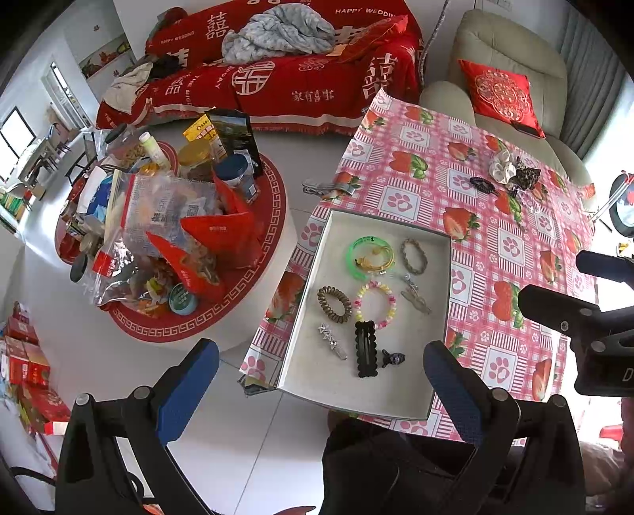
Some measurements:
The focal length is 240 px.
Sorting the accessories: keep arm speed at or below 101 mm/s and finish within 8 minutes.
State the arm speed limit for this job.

101 mm/s

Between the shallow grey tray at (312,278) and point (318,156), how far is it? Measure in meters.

1.040 meters

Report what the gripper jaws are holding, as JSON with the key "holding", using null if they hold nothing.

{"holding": null}

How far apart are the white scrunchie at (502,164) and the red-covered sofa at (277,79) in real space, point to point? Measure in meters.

1.134 meters

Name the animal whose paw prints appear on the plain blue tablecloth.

The tablecloth is pink, not blue; the animal isn't specified.

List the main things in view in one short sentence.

There is a white tray of bracelets and hair clips on a pink tablecloth, a cluttered round table, a red-covered sofa, a beige armchair and black grippers.

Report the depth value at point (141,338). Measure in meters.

0.559 meters

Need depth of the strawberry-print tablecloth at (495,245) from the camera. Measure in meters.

0.386 meters

